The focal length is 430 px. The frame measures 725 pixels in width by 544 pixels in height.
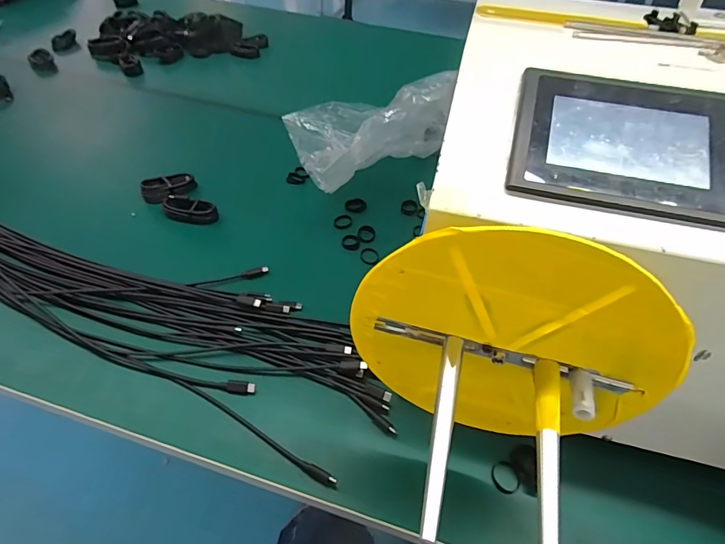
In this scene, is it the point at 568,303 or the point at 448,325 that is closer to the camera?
the point at 568,303

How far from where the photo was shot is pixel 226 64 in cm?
97.6

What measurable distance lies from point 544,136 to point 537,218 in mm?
57

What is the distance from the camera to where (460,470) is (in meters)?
0.387

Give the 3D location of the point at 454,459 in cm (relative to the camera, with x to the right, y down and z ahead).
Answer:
(8.2, 16.7, 38.8)

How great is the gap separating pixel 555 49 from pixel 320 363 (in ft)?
1.123

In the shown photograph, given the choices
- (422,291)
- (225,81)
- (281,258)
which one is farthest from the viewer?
(225,81)

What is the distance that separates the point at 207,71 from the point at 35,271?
0.637 m

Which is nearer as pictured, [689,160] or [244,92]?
[689,160]

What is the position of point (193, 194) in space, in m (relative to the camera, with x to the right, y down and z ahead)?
(-0.246, -0.112, 0.632)

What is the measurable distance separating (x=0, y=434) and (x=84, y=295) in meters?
0.997

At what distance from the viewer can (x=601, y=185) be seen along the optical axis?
268 millimetres

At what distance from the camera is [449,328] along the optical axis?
28.2cm

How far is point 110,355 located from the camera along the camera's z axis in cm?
43.9

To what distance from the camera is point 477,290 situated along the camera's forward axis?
253mm

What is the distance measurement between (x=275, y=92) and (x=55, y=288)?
2.231ft

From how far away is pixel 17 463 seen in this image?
115.9cm

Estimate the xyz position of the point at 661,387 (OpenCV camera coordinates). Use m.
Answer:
(0.180, 0.070, 0.262)

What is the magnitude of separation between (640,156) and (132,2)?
135.4cm

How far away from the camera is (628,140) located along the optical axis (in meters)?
0.279

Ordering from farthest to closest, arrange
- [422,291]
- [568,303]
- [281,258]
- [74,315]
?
[281,258], [74,315], [422,291], [568,303]

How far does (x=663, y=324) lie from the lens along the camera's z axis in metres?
0.231

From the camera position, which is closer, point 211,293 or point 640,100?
point 640,100
